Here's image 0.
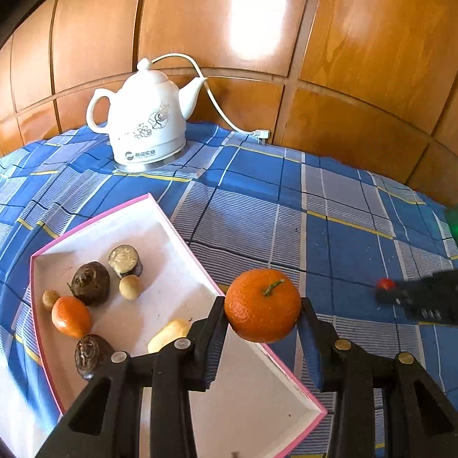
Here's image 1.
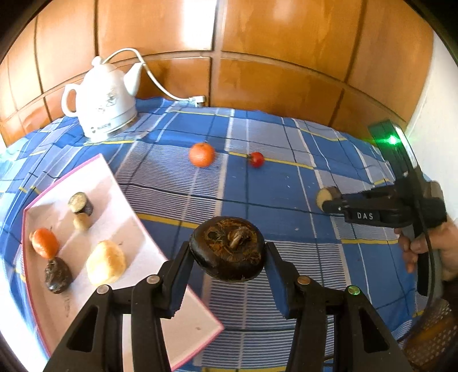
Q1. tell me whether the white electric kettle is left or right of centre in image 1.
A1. Left

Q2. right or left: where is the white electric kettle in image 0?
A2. Left

